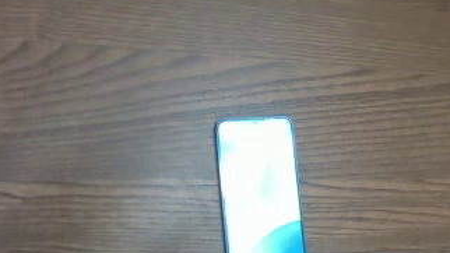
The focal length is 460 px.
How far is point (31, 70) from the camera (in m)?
0.388
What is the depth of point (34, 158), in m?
0.380
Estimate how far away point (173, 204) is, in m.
0.410
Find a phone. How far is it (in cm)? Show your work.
Pixel: (255, 139)
Endpoints: (222, 206), (298, 198)
Apparent span = √((298 − 222)² + (206 − 198)²) = 76 px
True span ≈ 7.2 cm
Distance from the camera = focal length × true span ÷ apparent span = 460 × 7.2 ÷ 76 = 43.6 cm
